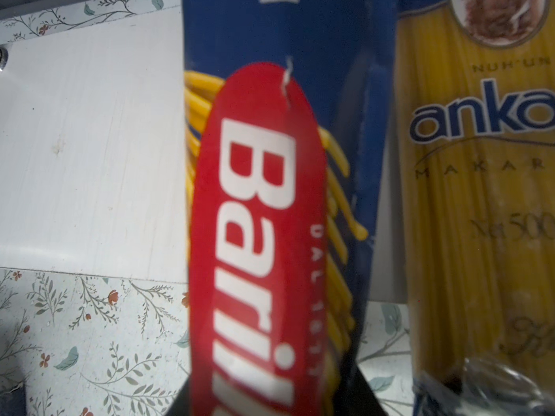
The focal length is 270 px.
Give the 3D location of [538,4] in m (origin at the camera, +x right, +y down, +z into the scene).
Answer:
(0.114, -0.083, 0.112)

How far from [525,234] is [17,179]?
32.8 centimetres

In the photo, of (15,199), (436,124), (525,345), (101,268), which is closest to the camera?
(525,345)

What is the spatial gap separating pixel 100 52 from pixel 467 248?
0.286 meters

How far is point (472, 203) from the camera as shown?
10.6 centimetres

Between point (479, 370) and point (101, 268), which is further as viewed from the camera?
point (101, 268)

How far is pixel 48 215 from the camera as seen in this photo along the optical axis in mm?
200

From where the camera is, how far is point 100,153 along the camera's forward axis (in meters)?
0.198

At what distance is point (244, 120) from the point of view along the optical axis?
5.0cm

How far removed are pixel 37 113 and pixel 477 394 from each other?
33.5 cm

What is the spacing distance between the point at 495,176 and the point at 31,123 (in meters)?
0.325

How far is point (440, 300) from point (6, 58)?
39.5 centimetres

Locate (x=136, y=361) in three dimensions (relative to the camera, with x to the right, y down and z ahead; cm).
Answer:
(-12.0, 12.2, 23.2)

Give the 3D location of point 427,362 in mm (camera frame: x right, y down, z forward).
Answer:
(59, 57, 108)

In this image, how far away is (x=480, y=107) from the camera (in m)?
0.110

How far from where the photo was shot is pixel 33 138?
22.0cm

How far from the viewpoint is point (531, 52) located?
0.109 meters

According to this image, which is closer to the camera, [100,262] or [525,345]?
[525,345]

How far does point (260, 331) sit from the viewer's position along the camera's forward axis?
0.046 m

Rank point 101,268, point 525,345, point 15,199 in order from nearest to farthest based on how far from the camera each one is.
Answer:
point 525,345
point 101,268
point 15,199

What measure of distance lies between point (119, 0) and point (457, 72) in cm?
39.5

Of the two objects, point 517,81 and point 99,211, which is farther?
point 99,211

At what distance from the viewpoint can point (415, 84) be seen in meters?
0.123
